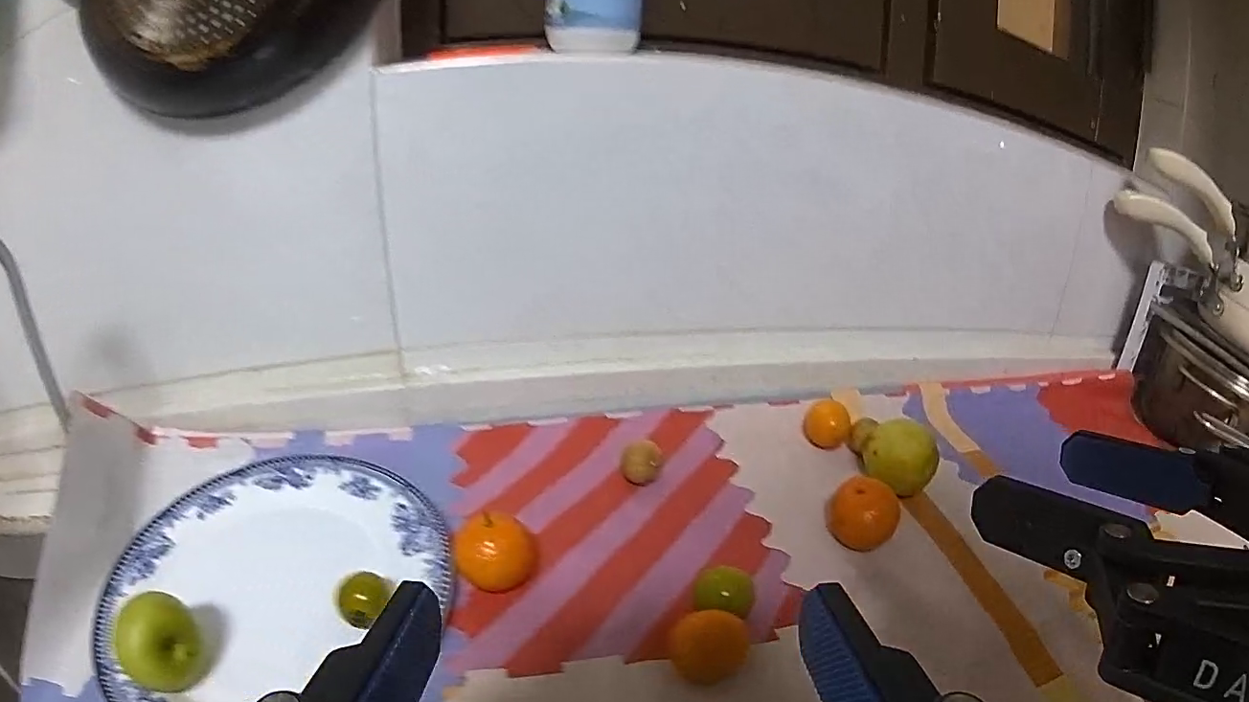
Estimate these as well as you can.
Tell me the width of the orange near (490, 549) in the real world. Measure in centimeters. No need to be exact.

4 centimeters

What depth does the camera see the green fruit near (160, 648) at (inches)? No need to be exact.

8 inches

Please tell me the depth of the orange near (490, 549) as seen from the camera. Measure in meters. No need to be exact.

0.27 meters

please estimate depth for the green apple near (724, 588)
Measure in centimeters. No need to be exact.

27 centimeters

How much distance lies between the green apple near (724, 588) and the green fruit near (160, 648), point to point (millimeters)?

268 millimeters

